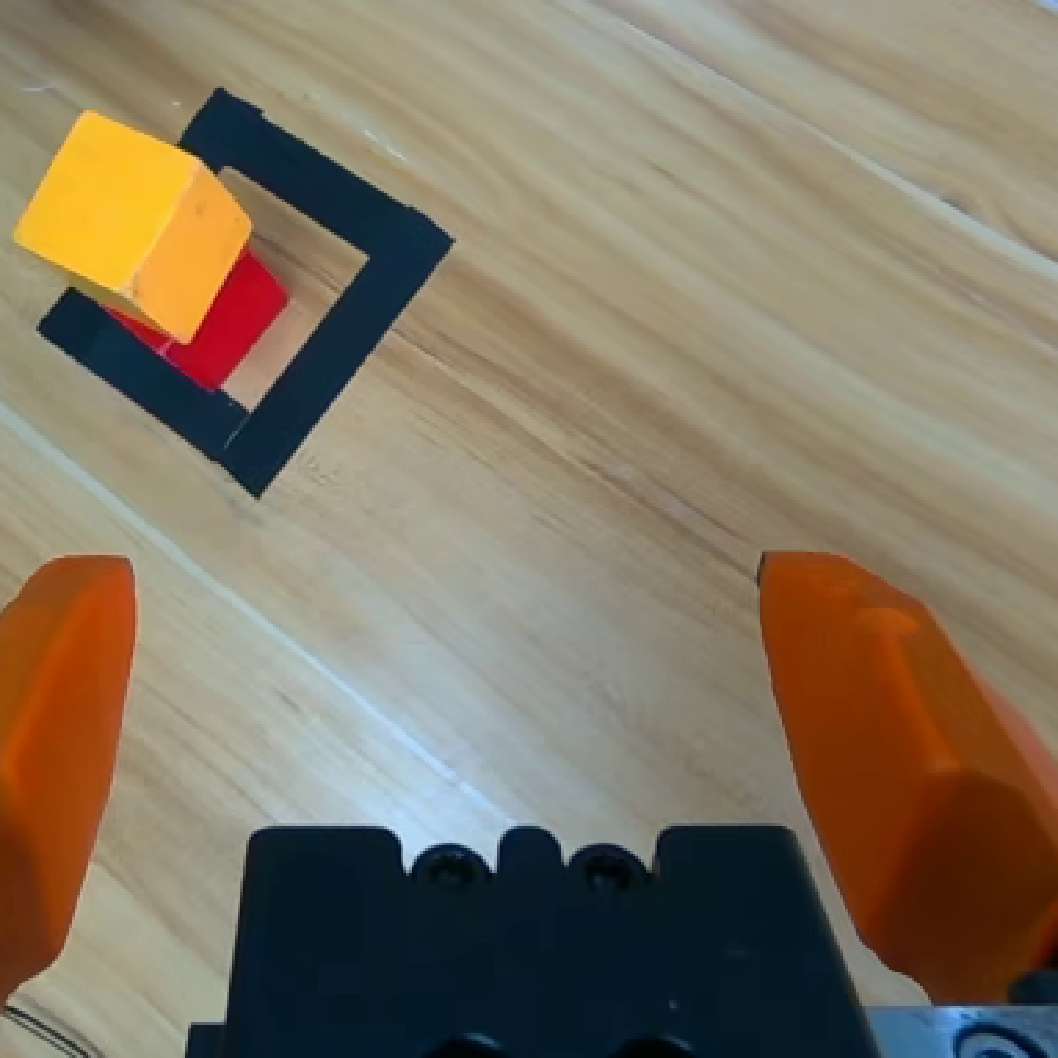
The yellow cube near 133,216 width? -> 5.3 centimetres
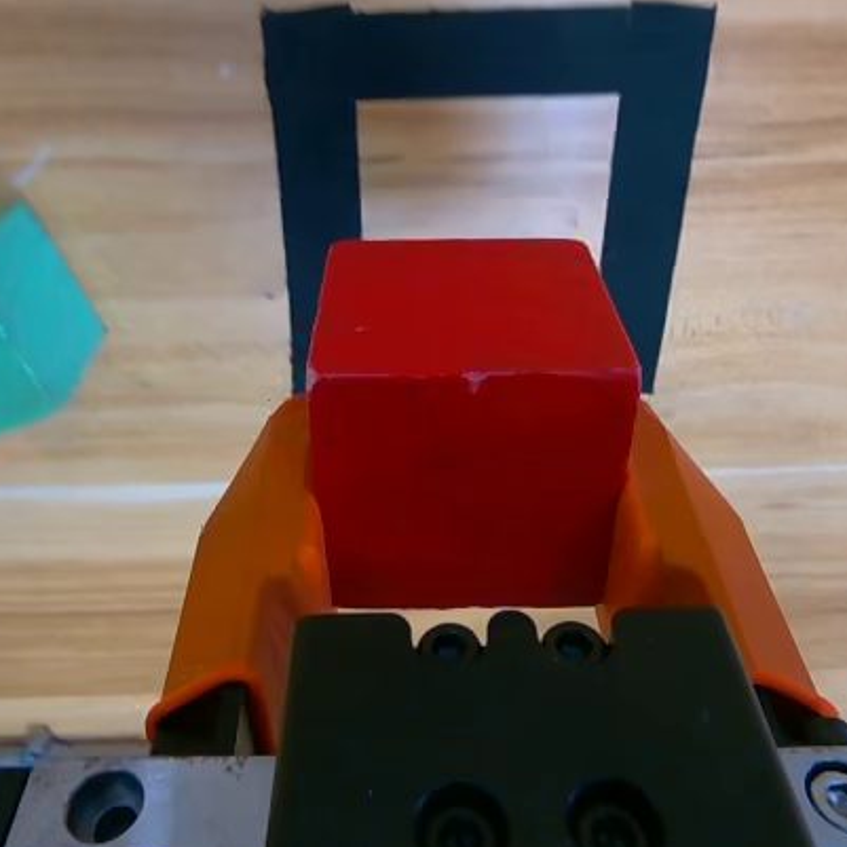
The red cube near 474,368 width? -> 4.1 centimetres
